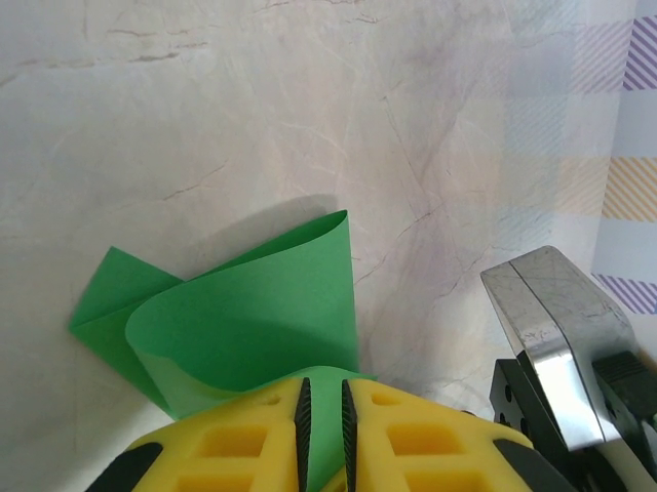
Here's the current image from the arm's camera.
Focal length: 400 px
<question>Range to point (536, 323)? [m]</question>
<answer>0.103 metres from the camera.</answer>
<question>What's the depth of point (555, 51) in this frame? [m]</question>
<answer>Looks like 0.272 metres.</answer>
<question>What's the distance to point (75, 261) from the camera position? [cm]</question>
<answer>Estimated at 7.6 centimetres.</answer>
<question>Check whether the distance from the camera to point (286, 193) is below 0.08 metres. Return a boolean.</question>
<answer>False</answer>
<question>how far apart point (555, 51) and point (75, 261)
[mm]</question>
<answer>Somewhere around 316 millimetres.</answer>
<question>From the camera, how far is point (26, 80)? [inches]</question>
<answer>2.6 inches.</answer>
